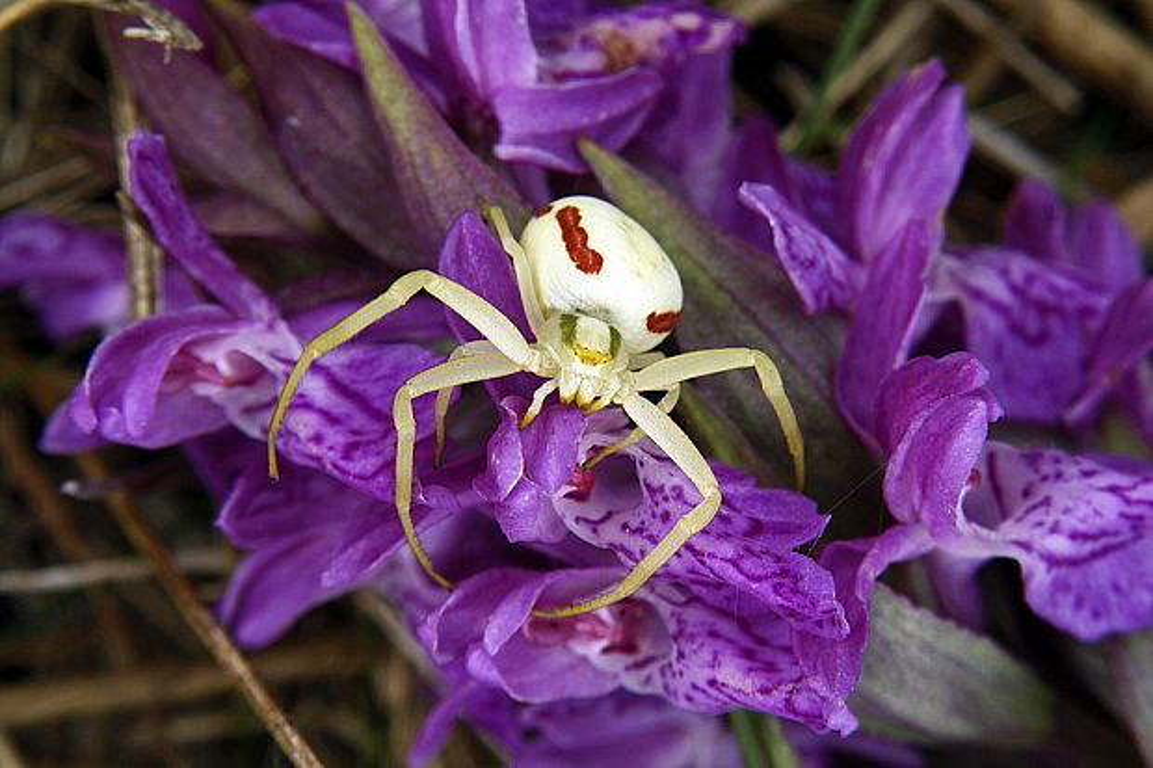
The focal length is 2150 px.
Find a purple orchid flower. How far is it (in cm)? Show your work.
Location: (625, 646)
Edges: (432, 616), (841, 698)
Size in the image = sqrt((841 - 432)^2 + (698 - 616)^2) = 417 px
Actual size: about 1.9 cm
Depth = focal length * actual size / size in the image = 2150 * 1.9 / 417 = 9.8 cm
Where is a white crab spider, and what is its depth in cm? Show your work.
Location: (569, 350)
Edges: (313, 339), (781, 387)
Size in the image = sqrt((781 - 313)^2 + (387 - 339)^2) = 470 px
Actual size: about 2.1 cm
Depth = focal length * actual size / size in the image = 2150 * 2.1 / 470 = 9.6 cm
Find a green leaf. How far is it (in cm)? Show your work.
Location: (755, 324)
Edges: (588, 142), (871, 506)
Size in the image = sqrt((871 - 588)^2 + (506 - 142)^2) = 461 px
Actual size: about 2.2 cm
Depth = focal length * actual size / size in the image = 2150 * 2.2 / 461 = 10.3 cm
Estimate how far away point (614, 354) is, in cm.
9.9
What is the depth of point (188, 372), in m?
0.10
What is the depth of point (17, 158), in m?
0.15
